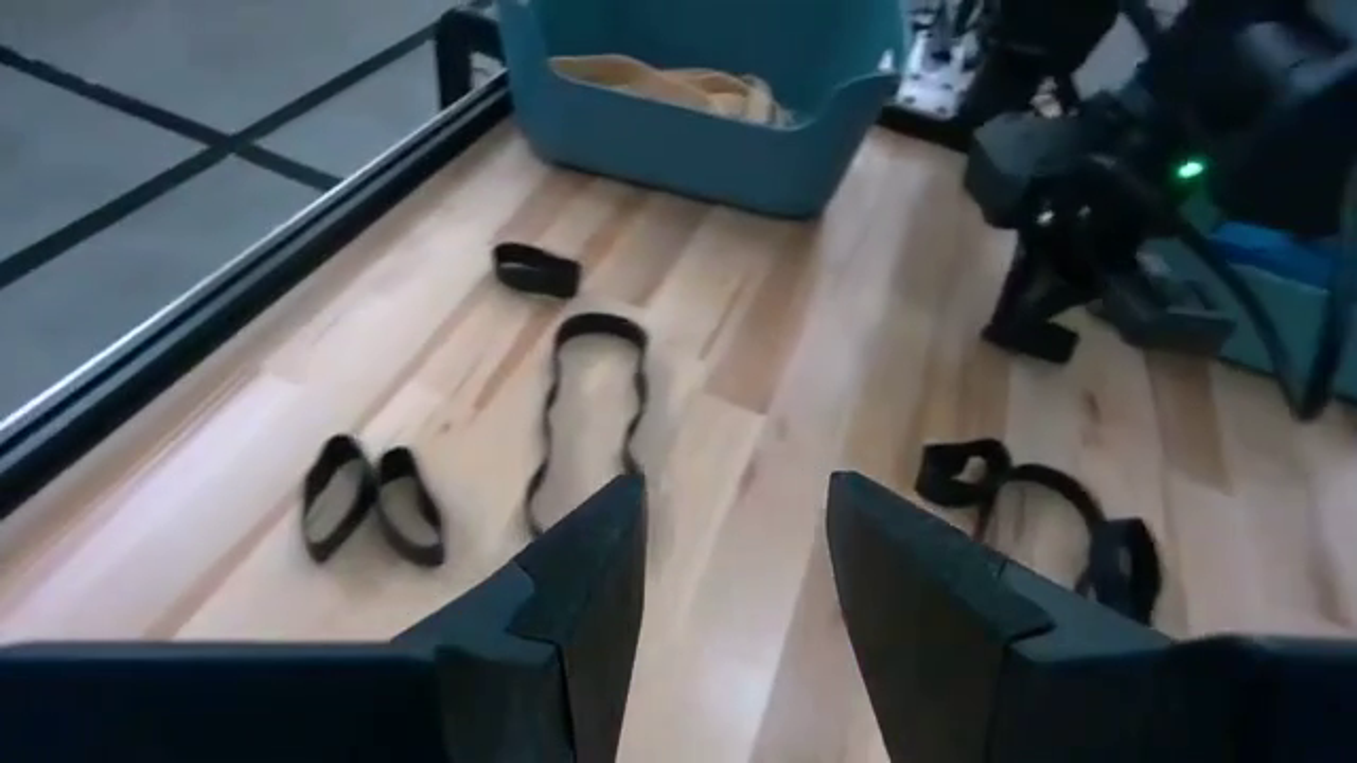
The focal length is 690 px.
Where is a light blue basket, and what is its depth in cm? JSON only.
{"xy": [817, 45], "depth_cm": 55.7}
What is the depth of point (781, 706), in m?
0.277
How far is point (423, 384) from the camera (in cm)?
35.7
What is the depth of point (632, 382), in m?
0.379
